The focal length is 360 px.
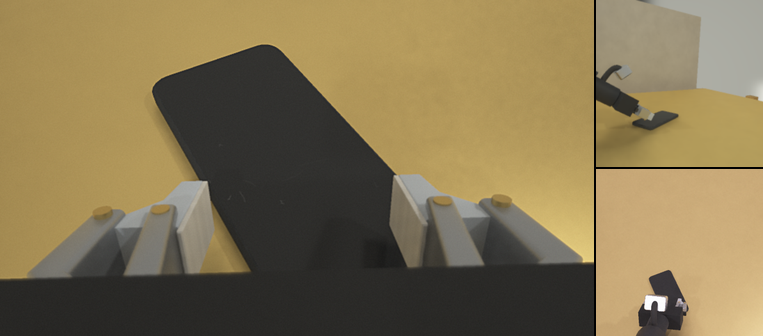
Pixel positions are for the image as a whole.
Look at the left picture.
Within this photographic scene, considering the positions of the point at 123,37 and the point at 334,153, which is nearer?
the point at 334,153

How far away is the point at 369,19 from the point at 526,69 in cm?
9.3

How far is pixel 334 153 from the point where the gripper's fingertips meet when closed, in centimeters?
3.8

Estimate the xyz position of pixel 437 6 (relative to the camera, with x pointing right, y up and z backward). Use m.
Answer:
(0.091, 0.105, -0.233)

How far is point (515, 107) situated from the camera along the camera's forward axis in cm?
18.2

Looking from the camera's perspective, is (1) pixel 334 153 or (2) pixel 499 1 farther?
(2) pixel 499 1

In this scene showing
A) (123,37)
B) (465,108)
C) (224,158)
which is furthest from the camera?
(123,37)

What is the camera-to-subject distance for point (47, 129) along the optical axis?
160 millimetres

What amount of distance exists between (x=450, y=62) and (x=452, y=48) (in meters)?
0.013

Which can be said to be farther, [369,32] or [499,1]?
[499,1]

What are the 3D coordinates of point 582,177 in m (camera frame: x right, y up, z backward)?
(0.125, -0.004, -0.158)

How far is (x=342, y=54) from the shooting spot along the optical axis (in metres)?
0.200

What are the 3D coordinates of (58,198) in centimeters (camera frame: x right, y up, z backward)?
(-9.3, -1.2, -14.1)

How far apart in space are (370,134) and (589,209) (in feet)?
0.308

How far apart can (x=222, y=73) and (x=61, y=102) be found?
76mm

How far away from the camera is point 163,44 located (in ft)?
0.649

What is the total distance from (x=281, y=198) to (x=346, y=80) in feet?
0.272

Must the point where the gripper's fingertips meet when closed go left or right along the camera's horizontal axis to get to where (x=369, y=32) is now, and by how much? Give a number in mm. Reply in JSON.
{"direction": "right", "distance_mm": 41}

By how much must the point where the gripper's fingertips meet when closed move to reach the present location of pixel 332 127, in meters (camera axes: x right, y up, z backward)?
(0.014, 0.029, -0.039)

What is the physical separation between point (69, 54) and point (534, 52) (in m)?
0.257

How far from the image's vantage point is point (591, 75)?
19.9cm

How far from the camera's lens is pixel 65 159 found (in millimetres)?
151

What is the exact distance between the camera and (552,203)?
0.149 m

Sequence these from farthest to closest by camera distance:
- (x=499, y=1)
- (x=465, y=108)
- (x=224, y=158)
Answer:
(x=499, y=1) → (x=465, y=108) → (x=224, y=158)

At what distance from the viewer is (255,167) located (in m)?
0.143

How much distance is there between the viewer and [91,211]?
5.43 inches
